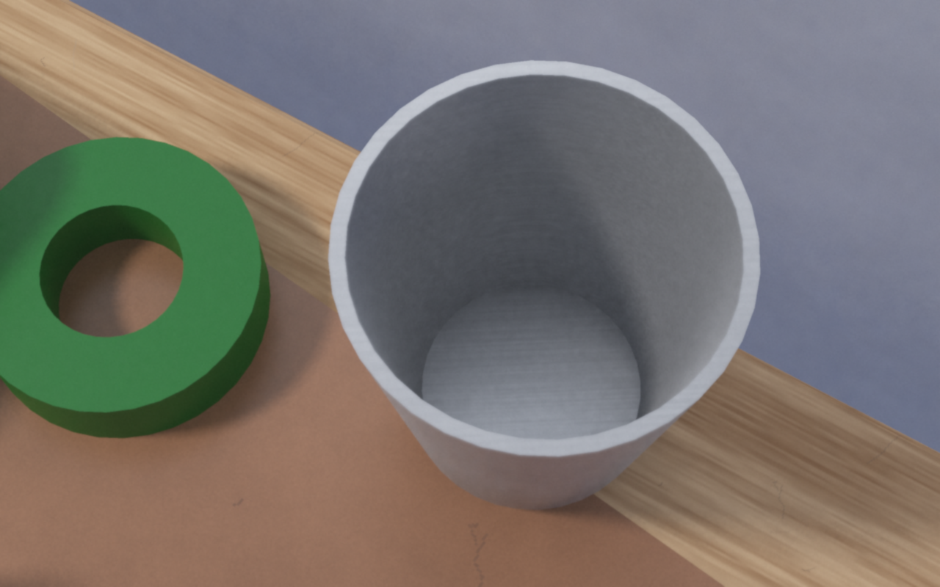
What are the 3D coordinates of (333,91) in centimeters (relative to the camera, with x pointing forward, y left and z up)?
(101.9, 8.2, 12.2)

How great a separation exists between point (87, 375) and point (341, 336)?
59 mm

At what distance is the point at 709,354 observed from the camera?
1.021ft

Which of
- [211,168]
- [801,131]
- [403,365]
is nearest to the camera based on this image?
[403,365]

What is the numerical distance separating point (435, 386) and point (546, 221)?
0.046 meters

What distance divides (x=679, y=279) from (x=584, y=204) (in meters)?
0.027

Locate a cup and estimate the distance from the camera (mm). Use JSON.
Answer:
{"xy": [543, 274], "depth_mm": 386}

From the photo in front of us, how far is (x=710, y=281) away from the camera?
12.97 inches

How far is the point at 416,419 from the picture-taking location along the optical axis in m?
0.303

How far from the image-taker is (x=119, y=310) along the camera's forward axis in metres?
0.393

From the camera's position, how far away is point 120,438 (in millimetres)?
381

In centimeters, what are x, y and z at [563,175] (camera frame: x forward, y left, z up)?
(35.1, -1.9, 2.5)

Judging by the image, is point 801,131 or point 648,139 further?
point 801,131

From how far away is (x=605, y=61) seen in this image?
81.6 centimetres

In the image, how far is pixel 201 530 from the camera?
0.373 m

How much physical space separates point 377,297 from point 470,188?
3.3 centimetres

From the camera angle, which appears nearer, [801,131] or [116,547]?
[116,547]

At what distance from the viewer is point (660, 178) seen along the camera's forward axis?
1.100ft
